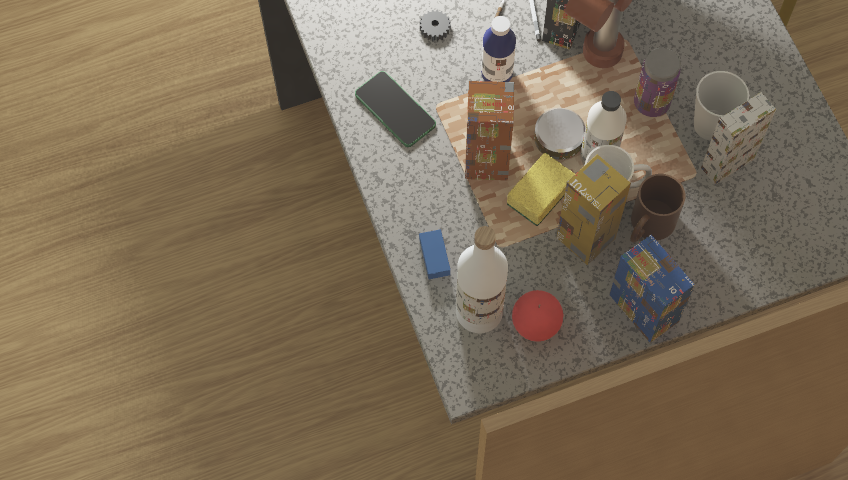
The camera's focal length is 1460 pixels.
the spot at pixel <102, 219> rearward offset from the bottle at <481, 283> (metres):
1.17
the spot at pixel <620, 170> distance from lens (metres):
2.40
depth of the spot at pixel <425, 255> (metres):
2.37
the gear at <435, 30> / the box at <489, 130> distance (metres):
0.34
the gear at <435, 30> range from camera (metres):
2.55
